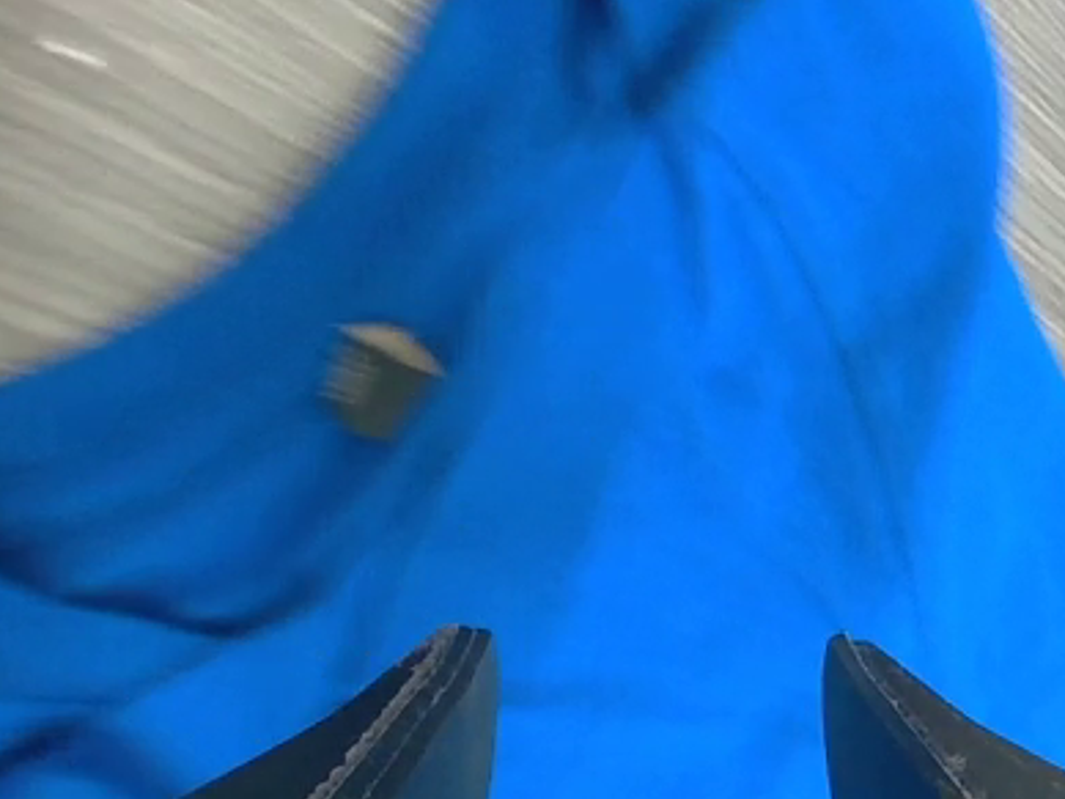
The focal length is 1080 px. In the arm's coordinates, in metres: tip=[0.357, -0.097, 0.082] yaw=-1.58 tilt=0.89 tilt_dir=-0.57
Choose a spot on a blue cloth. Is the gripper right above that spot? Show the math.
Blue cloth: pixel (668, 188)
Spot straight below the gripper: (478, 585)
Offset right in the image ≈ 0.040 m
Offset up in the image ≈ 0.073 m
Image right, in the arm's axes = (cos(yaw), sin(yaw)) = (cos(-1.58), sin(-1.58)) = (-0.009, -1.000)
Image up, in the arm's axes = (-sin(yaw), cos(yaw)) = (1.000, -0.009)
Move = offset right × image right + offset up × image up = 0.040 × (-0.009, -1.000) + 0.073 × (1.000, -0.009) = (0.073, -0.041) m
New position = tip + move = (0.357, -0.097) + (0.073, -0.041) = (0.430, -0.138) m
Distance to move = √(0.073² + (-0.041)²) = 0.084 m
Lined up (within 0.02 m)? 0.084 ≥ 0.02, so no
